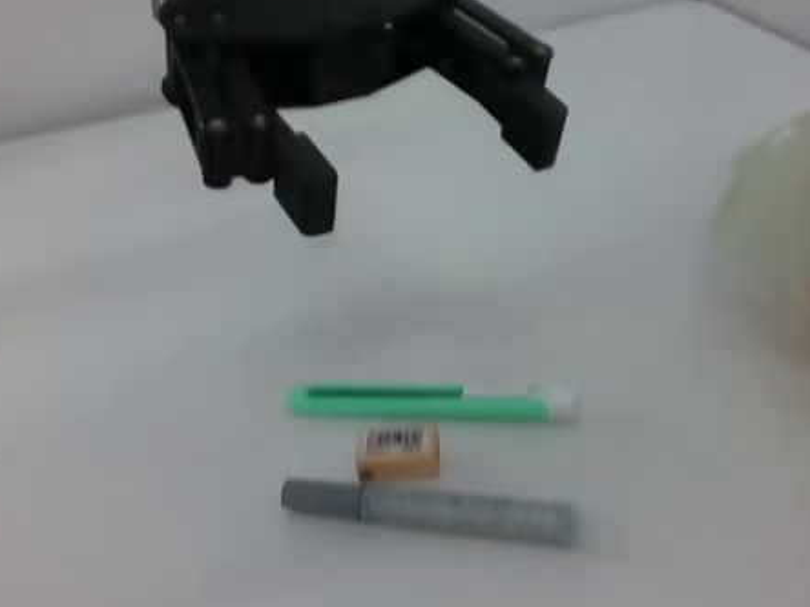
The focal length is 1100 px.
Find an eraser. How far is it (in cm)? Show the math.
Pixel: (398, 445)
Edges: (355, 455), (437, 451)
Size in the image = sqrt((437 - 355)^2 + (455 - 451)^2) = 82 px
True size ≈ 3.2 cm
Depth = focal length * true size / size in the image = 1100 * 3.2 / 82 = 42.9 cm
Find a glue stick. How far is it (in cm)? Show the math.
Pixel: (431, 513)
Edges: (281, 494), (578, 527)
Size in the image = sqrt((578 - 281)^2 + (527 - 494)^2) = 299 px
True size ≈ 11.4 cm
Depth = focal length * true size / size in the image = 1100 * 11.4 / 299 = 41.9 cm
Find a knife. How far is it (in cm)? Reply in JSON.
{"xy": [431, 398], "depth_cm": 47.2}
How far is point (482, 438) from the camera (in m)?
0.45
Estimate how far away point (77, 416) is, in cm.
49.8
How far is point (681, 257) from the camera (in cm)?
56.2
